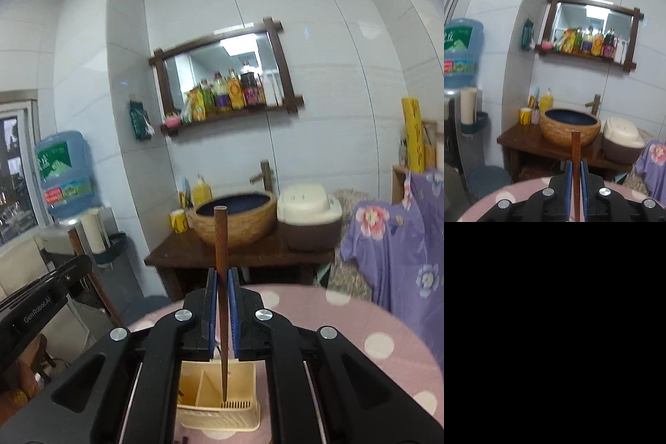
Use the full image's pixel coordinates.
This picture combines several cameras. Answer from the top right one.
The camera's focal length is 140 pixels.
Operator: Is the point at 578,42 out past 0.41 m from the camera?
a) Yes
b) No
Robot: a
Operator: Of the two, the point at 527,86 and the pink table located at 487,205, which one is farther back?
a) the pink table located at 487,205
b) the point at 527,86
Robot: b
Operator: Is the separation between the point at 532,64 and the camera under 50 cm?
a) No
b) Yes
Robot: a
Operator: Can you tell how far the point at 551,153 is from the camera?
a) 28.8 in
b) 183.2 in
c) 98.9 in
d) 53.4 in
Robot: a
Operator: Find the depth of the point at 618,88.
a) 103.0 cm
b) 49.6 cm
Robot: a
